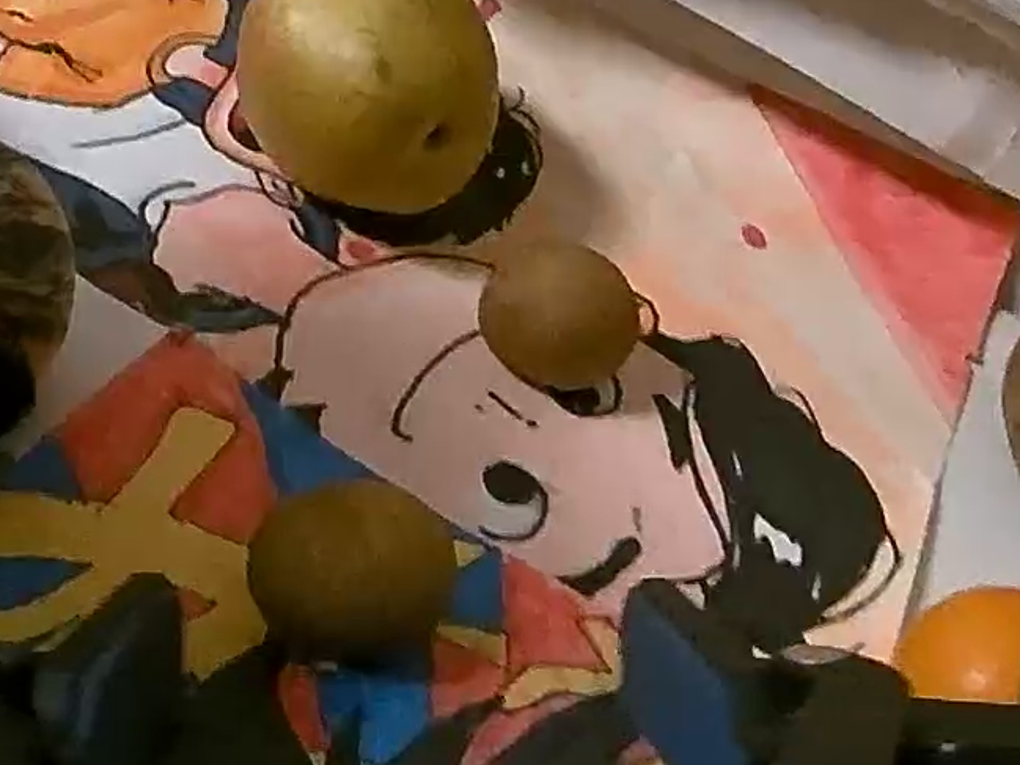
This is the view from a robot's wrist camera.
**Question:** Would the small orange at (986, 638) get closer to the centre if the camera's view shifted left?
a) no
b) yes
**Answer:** a)

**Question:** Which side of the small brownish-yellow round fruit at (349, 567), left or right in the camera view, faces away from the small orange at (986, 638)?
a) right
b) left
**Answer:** b)

